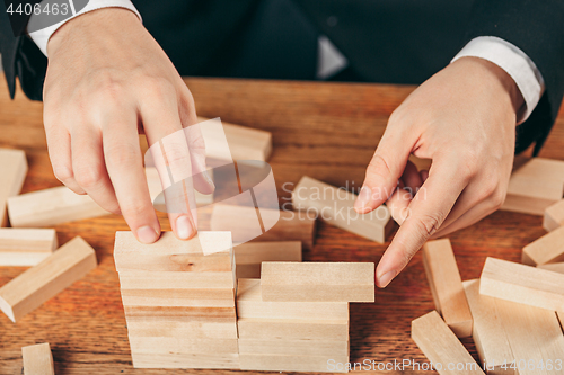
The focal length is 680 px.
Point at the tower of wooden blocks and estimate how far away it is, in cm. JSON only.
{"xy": [179, 301], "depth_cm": 43.9}
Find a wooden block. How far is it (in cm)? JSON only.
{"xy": [175, 253], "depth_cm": 42.5}
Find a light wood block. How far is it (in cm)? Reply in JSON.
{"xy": [318, 282], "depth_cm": 42.7}
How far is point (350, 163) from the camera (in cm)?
64.3
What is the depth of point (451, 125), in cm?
48.6
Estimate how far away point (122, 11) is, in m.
0.527
